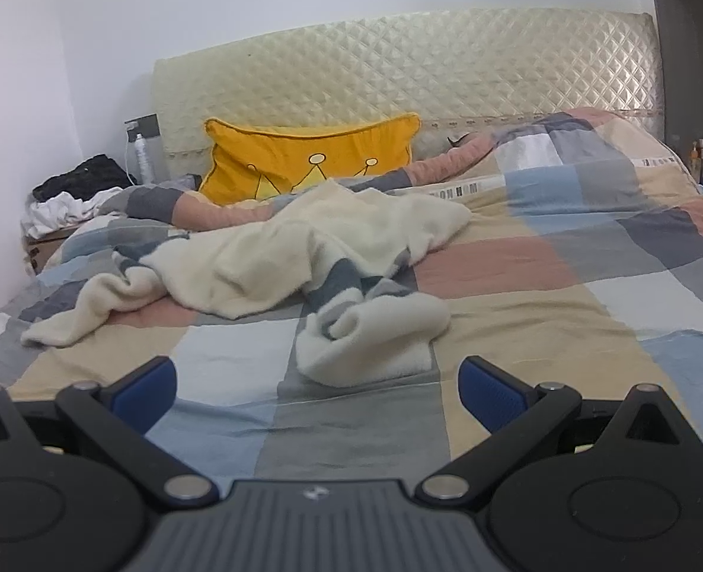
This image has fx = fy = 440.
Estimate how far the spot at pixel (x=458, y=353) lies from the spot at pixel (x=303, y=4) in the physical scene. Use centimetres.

Somewhere around 135.1 centimetres.

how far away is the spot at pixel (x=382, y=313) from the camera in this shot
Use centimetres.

I'd estimate 43.5 centimetres.

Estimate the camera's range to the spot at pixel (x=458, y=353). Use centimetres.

About 45.7 centimetres from the camera.

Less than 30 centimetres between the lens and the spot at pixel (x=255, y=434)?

no

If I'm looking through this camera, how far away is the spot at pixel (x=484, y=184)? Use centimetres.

88.3 centimetres from the camera.

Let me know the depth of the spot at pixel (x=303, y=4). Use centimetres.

It's roughly 127.9 centimetres from the lens.

